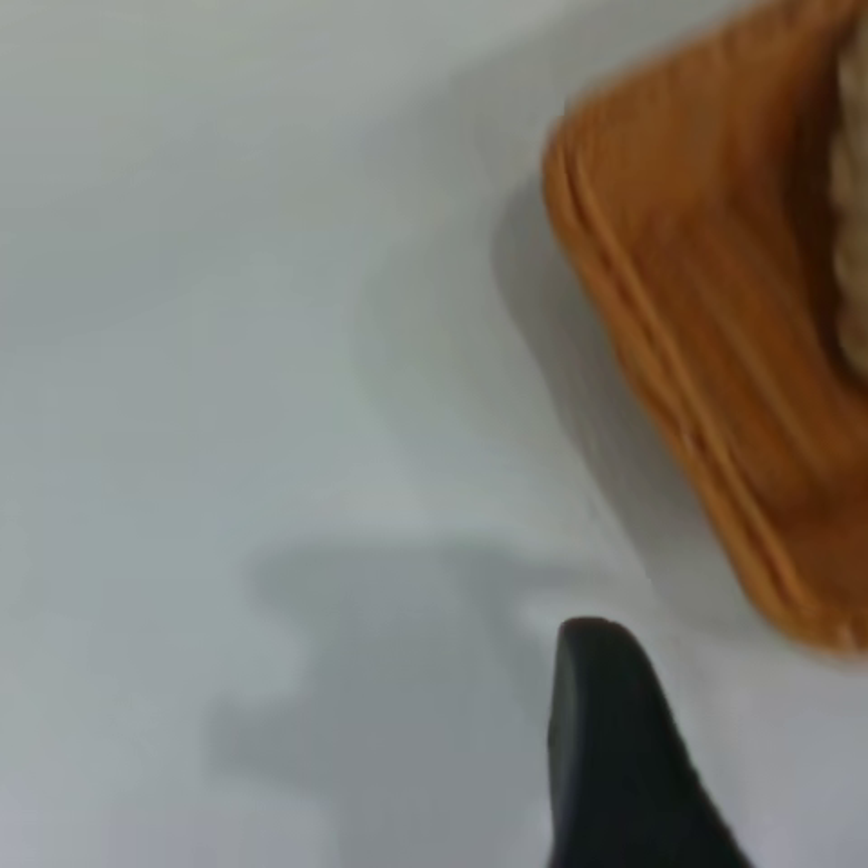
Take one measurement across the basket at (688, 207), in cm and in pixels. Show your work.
Actual span ≈ 18.2 cm
Edge pixels: (702, 38), (758, 607)
Span in pixels = √((758 − 702)² + (607 − 38)²) = 572 px
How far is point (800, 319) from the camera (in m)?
0.43
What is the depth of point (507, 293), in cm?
44.2
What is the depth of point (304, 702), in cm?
42.4
